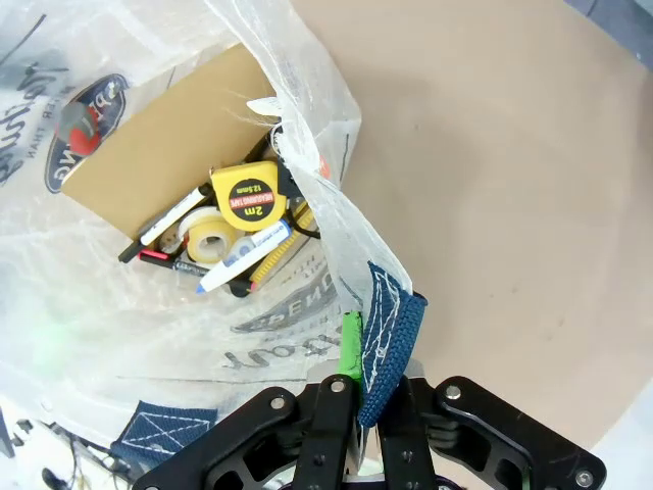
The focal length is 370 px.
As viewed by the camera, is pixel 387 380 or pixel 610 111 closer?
pixel 387 380

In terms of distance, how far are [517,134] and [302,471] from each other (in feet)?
1.143

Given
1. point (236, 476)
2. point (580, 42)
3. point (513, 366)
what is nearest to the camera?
point (236, 476)

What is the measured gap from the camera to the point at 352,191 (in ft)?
1.142

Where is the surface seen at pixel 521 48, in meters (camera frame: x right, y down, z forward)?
(0.188, -0.201, 0.295)

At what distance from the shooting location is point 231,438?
0.087 m

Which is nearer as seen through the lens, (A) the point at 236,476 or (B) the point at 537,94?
(A) the point at 236,476

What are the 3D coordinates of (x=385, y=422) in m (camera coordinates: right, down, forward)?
(0.014, 0.046, 0.092)

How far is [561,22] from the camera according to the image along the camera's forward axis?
11.02 inches

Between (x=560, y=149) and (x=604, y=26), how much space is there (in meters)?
0.165

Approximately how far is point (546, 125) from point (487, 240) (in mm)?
134

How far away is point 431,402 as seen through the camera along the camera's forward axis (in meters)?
0.098

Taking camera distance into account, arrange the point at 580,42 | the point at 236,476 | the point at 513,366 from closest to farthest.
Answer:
the point at 236,476 < the point at 580,42 < the point at 513,366

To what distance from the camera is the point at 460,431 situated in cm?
9.1

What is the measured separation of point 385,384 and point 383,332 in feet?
0.059

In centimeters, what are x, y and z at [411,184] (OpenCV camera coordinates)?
(7.5, -6.4, 34.1)

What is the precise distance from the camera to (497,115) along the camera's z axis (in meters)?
0.316

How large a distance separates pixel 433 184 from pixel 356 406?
27.7cm

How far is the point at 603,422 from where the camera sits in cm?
38.5

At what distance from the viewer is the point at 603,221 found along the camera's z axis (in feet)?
1.075

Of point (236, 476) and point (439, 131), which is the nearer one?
point (236, 476)

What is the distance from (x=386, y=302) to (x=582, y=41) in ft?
1.244

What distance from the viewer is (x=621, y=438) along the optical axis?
390 mm
